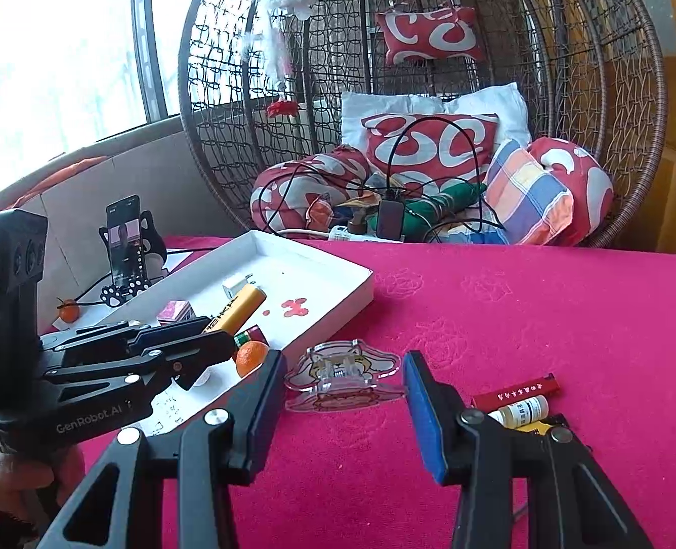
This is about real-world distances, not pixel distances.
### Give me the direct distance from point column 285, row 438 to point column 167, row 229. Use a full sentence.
The distance separating point column 285, row 438 and point column 167, row 229 is roughly 66.8 cm.

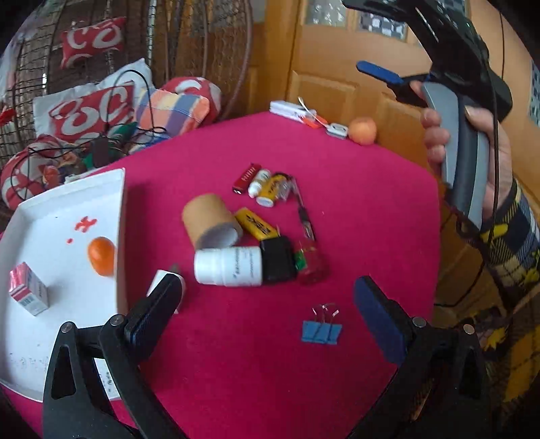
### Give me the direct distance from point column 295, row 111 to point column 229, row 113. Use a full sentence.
The distance separating point column 295, row 111 and point column 229, row 113 is roughly 20.4 cm.

